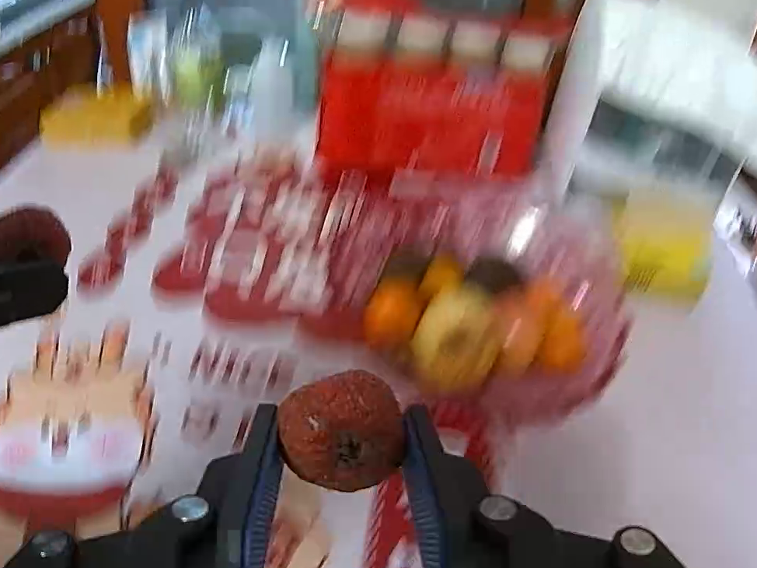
Q: Compared with the cartoon dragon at [68, 443], which side edge of the frame is the brighter red lychee at [341, 440] closer to, right or left? Return JSON.
A: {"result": "right"}
Q: In a left-right flipped copy of this picture, which side would the brighter red lychee at [341, 440] be on relative to the cartoon dragon at [68, 443], left or right? Return JSON.
A: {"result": "left"}
